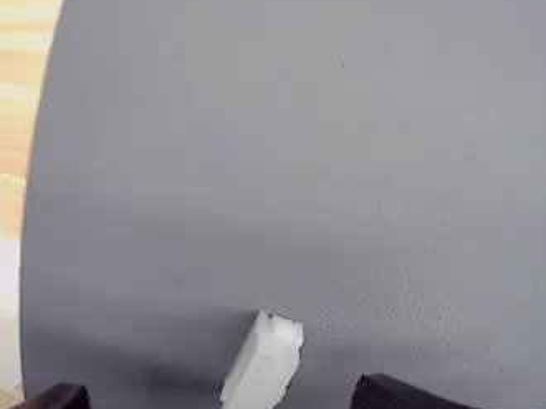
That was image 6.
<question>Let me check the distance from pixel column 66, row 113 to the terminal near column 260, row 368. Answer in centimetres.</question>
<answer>The terminal near column 260, row 368 lies at a distance from pixel column 66, row 113 of about 8.2 cm.</answer>
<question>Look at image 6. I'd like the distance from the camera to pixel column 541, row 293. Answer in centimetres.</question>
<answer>The scene depth at pixel column 541, row 293 is 11.8 cm.</answer>
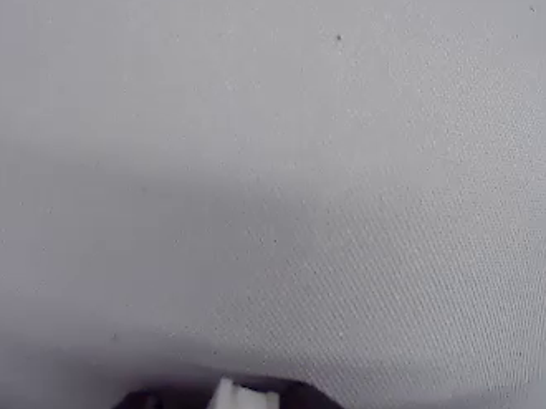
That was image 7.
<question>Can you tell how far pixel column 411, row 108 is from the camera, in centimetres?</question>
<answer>From the lens, pixel column 411, row 108 is about 7.8 cm away.</answer>
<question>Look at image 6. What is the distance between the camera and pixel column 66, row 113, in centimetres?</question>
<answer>The camera is separated from pixel column 66, row 113 by 11.4 cm.</answer>
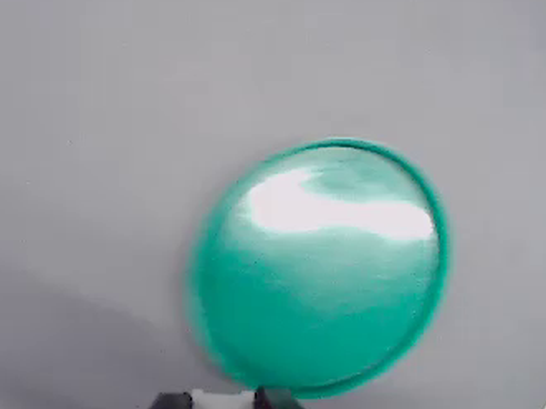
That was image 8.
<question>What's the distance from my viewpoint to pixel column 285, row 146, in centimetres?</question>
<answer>Seen from the camera, pixel column 285, row 146 lies at a depth of 14.8 cm.</answer>
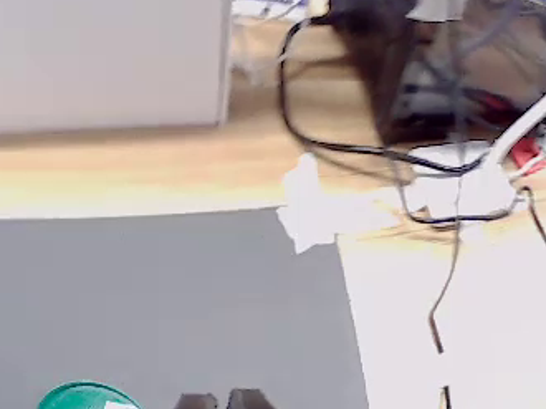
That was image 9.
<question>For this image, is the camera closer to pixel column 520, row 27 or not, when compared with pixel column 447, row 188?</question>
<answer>Yes.</answer>
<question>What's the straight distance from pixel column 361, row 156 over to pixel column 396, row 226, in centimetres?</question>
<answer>The distance separating pixel column 361, row 156 and pixel column 396, row 226 is roughly 7.6 cm.</answer>
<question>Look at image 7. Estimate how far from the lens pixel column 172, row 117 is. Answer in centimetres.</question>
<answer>Seen from the camera, pixel column 172, row 117 lies at a depth of 7.7 cm.</answer>
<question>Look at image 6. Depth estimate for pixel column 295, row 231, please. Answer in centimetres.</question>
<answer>Looking through the camera, pixel column 295, row 231 is about 11.6 cm away.</answer>
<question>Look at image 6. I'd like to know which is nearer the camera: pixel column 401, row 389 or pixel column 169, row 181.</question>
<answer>In the depth comparison of pixel column 401, row 389 and pixel column 169, row 181, the closer one is pixel column 401, row 389.</answer>
